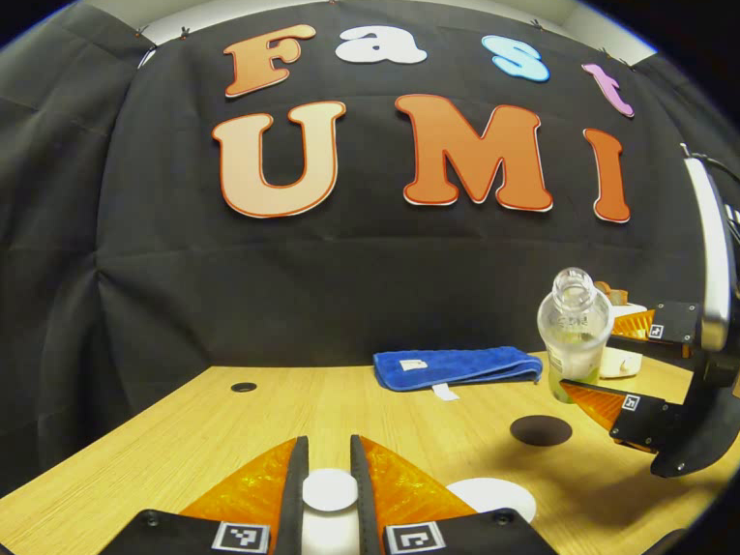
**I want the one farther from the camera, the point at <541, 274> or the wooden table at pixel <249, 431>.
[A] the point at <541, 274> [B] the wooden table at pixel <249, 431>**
[A] the point at <541, 274>

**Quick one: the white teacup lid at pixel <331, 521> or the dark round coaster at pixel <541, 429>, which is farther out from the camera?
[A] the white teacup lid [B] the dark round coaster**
[B] the dark round coaster

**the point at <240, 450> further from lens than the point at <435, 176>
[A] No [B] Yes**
[A] No

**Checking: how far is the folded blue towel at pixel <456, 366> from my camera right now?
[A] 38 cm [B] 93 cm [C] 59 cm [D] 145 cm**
[C] 59 cm

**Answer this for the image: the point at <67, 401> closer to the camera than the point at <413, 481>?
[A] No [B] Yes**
[A] No

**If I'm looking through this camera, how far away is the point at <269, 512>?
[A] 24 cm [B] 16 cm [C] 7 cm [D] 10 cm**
[C] 7 cm

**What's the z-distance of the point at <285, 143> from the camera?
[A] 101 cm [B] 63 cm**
[B] 63 cm

